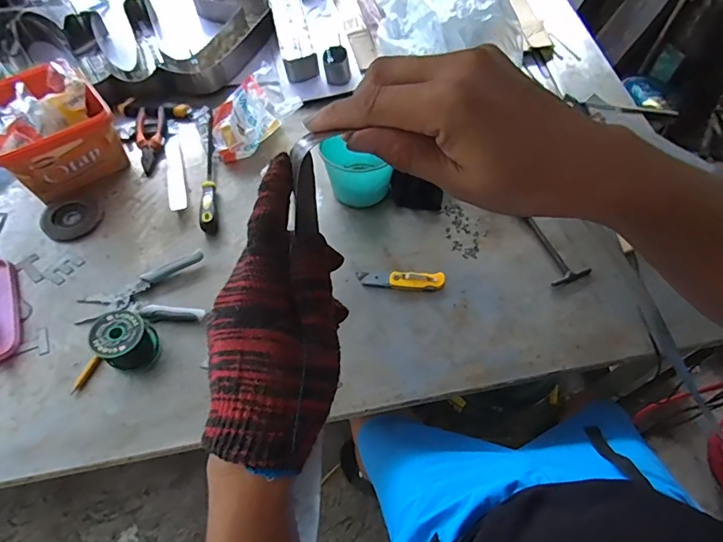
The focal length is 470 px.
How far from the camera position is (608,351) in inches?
27.70

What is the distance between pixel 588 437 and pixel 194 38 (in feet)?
4.076

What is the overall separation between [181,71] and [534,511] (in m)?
1.023

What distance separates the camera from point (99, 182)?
904mm

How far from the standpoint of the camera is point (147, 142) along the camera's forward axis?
3.107 feet

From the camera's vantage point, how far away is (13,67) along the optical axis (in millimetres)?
1093

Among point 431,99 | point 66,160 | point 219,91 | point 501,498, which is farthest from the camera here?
point 219,91

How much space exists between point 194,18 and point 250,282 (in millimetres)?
1190

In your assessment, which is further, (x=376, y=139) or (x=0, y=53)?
(x=0, y=53)

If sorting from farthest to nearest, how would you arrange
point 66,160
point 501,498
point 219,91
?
point 219,91 → point 66,160 → point 501,498

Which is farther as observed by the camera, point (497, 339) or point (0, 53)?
point (0, 53)

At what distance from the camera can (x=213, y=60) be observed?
1.056 meters

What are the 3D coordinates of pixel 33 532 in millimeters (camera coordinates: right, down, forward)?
(-827, 670, 1268)

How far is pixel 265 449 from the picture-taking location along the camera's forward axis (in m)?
0.249

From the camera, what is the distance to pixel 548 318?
73.5 cm

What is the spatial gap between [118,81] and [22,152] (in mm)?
279

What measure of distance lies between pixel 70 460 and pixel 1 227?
17.51 inches

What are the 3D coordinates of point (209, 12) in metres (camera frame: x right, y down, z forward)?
(-0.348, -0.605, 1.151)

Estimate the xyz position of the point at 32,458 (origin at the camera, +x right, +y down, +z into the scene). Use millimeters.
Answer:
(-430, 249, 660)

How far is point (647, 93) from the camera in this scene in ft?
5.242

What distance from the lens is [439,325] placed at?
74.0cm

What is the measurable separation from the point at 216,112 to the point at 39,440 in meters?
0.628

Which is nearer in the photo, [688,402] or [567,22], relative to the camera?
[567,22]
